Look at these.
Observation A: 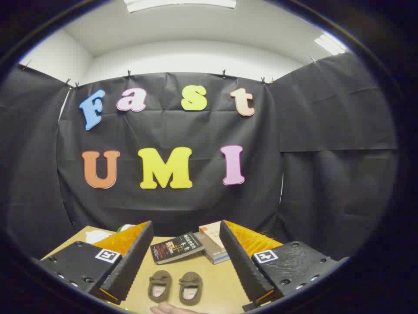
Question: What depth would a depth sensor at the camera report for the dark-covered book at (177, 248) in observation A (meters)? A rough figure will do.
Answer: 0.52 m

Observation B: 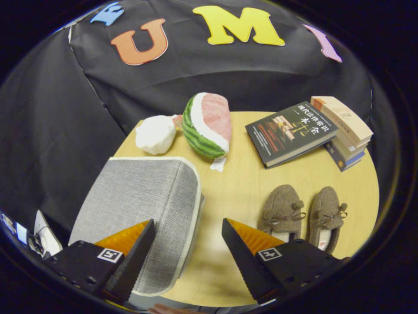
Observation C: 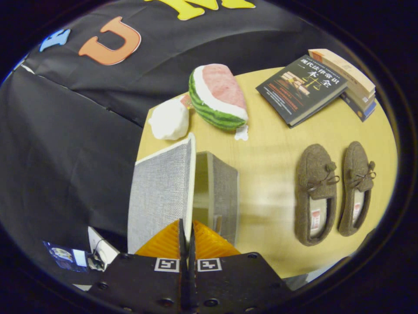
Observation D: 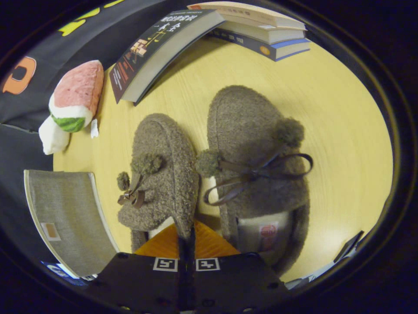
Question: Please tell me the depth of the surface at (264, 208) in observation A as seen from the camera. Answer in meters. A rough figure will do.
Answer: 0.99 m

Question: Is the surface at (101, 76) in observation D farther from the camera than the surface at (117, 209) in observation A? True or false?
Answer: false

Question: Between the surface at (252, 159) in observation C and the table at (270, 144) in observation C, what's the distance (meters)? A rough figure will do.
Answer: 0.07 m

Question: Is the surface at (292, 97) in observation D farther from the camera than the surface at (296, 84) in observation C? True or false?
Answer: false

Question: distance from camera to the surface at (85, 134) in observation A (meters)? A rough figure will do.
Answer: 0.75 m

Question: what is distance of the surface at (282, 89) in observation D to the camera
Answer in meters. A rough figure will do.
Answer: 0.16 m

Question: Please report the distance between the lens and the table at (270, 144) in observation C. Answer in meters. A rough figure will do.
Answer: 0.34 m

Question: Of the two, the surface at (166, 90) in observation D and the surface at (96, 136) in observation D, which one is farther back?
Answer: the surface at (96, 136) in observation D

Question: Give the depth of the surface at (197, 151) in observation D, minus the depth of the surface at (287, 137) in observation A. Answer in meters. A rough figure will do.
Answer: -0.86 m

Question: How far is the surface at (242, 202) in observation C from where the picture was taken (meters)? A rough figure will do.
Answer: 0.32 m

